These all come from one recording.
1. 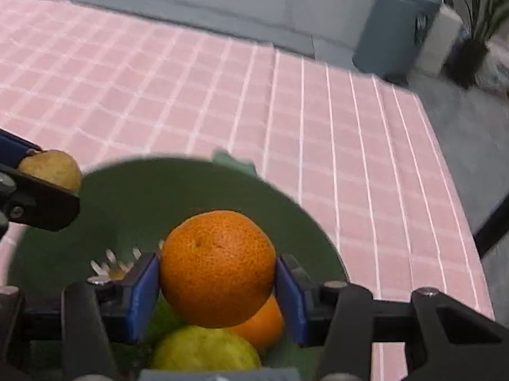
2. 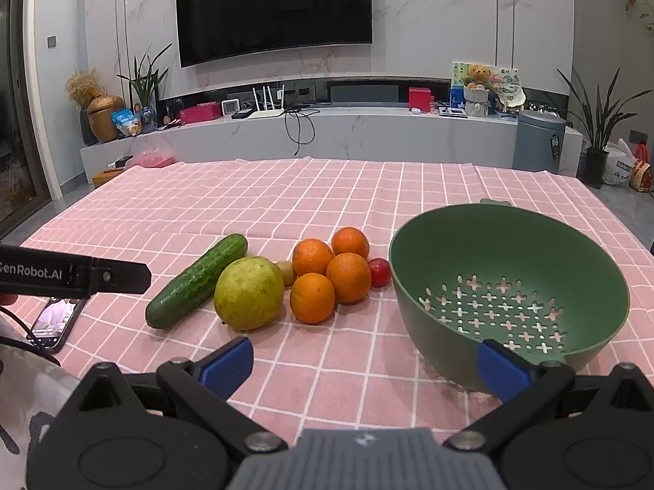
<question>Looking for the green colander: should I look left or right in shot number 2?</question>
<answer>Right.</answer>
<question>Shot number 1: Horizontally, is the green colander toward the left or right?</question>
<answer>Left.</answer>
